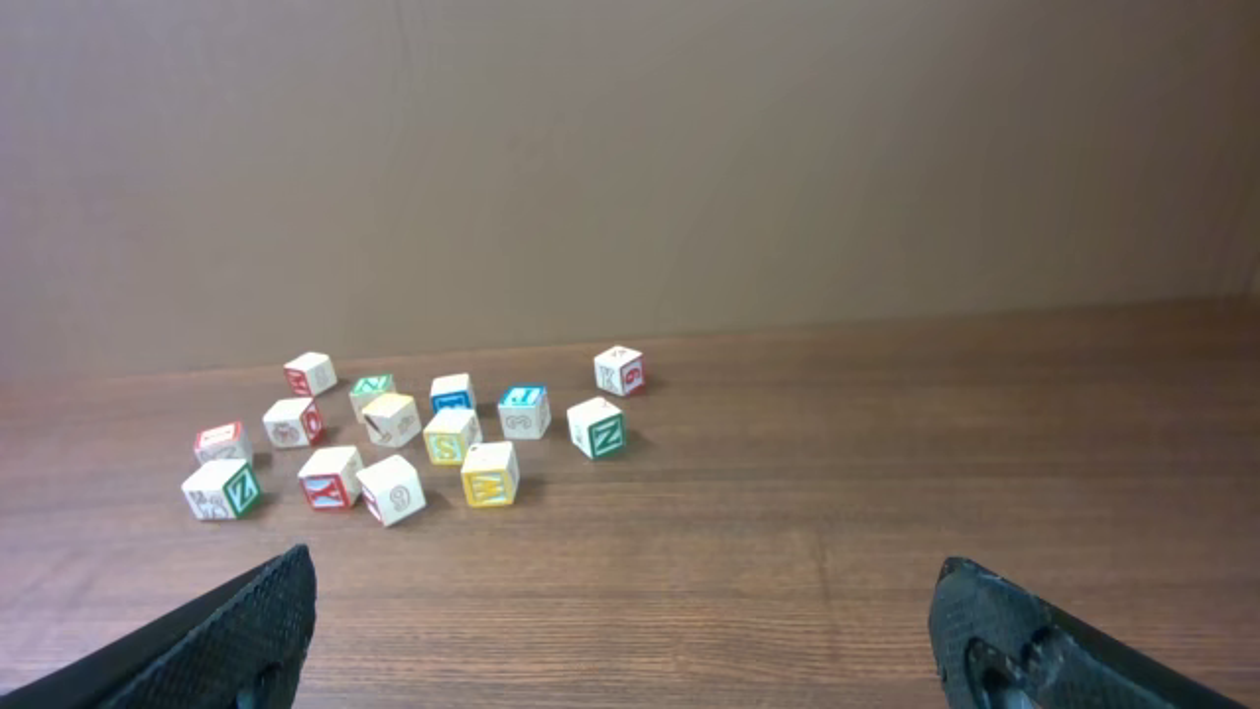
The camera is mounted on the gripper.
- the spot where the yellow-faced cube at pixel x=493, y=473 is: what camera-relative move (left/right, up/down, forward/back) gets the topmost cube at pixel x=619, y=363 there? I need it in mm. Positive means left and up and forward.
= (+80, -69, -118)
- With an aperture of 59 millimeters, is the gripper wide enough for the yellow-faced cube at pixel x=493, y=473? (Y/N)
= Y
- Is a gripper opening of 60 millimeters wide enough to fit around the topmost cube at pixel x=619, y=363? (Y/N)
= Y
